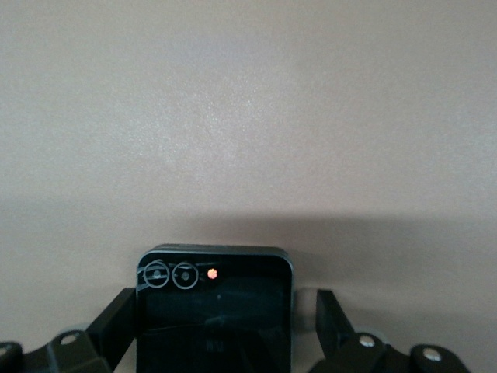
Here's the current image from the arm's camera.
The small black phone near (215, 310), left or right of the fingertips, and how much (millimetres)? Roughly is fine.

5 millimetres to the left

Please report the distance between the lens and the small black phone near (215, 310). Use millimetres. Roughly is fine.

133 millimetres

